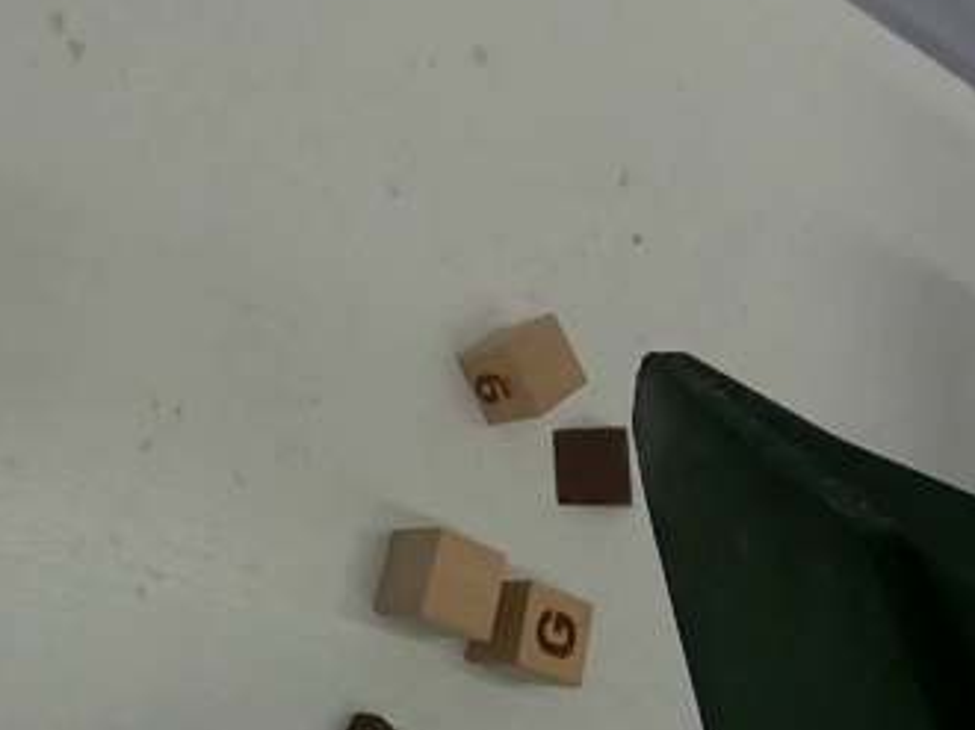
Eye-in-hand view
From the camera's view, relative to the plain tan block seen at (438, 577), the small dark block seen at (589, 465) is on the right.
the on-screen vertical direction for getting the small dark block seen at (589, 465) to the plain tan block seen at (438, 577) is down
